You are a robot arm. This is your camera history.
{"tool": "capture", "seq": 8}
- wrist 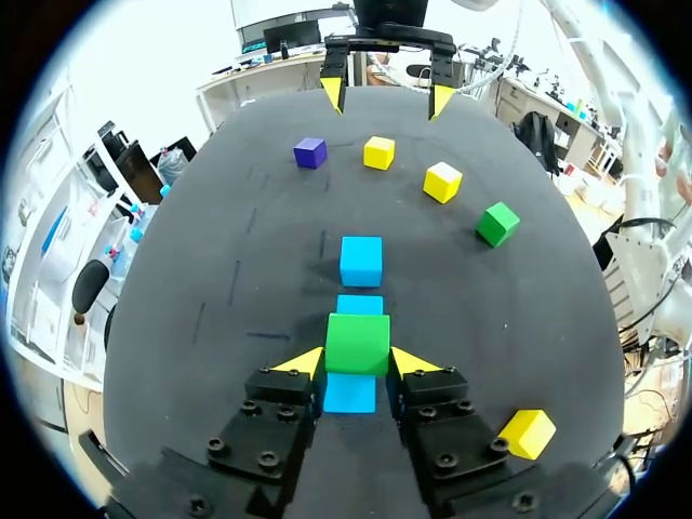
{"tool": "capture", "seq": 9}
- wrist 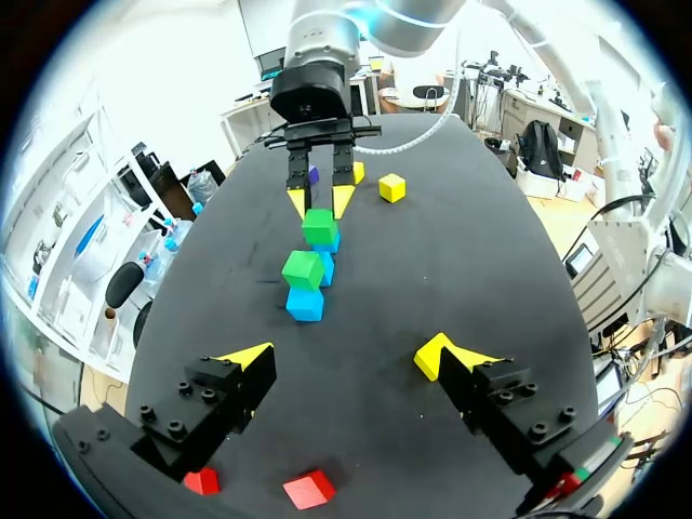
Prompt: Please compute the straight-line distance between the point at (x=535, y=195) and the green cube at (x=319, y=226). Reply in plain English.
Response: About 1930 millimeters.

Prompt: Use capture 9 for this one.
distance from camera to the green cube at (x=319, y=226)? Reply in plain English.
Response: 229 millimeters from the camera.

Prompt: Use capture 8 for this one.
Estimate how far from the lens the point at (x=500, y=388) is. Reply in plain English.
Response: 134 millimeters from the camera.

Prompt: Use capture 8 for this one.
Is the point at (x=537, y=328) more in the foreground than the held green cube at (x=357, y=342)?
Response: no

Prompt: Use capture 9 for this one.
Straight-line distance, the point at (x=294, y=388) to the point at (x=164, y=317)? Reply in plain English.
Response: They're about 267 millimeters apart.

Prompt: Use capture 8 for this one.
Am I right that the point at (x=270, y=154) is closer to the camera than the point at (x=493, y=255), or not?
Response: no

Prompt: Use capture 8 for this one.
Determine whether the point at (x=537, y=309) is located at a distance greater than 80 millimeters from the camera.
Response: yes

